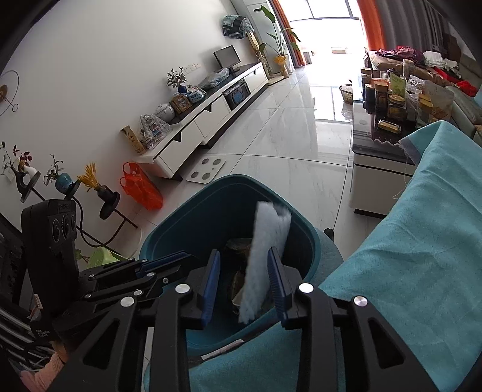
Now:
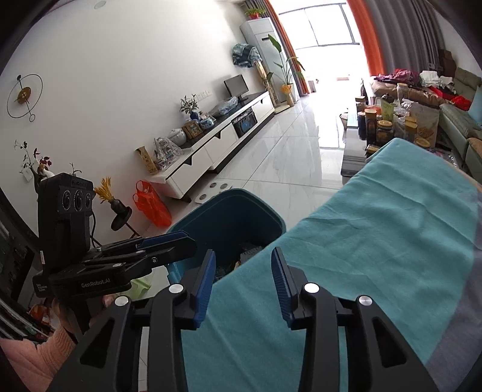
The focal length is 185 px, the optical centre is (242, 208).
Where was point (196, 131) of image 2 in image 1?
[185, 104]
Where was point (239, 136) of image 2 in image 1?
[232, 108]
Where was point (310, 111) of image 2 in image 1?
[306, 83]
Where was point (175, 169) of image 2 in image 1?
[164, 147]
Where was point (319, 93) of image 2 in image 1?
[315, 65]
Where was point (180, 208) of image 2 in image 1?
[171, 188]
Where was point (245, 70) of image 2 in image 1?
[236, 40]
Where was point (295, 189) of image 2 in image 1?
[295, 163]
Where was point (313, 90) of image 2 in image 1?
[309, 62]
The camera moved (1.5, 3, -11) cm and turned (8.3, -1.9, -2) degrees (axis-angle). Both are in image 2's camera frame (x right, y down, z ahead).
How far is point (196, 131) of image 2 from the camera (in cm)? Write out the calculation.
Match in image 1: (185, 104)
Lens distortion: too large to triangulate
Estimated depth ≈ 178.9 cm
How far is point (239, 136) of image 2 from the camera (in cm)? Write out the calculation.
Match in image 1: (232, 108)
Lens distortion: too large to triangulate
Estimated depth ≈ 206.1 cm
